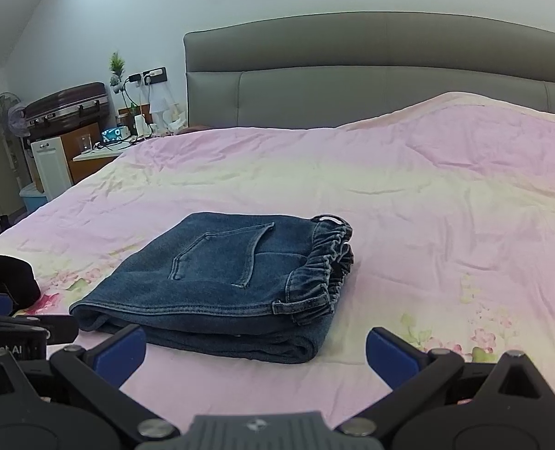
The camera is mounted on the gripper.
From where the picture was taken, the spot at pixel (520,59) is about 961 millimetres away.
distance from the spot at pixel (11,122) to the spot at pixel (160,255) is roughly 2579 millimetres
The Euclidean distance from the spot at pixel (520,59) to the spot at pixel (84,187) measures 1592 millimetres.
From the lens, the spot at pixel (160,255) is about 491 millimetres away.
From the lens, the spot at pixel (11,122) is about 2010 millimetres away.
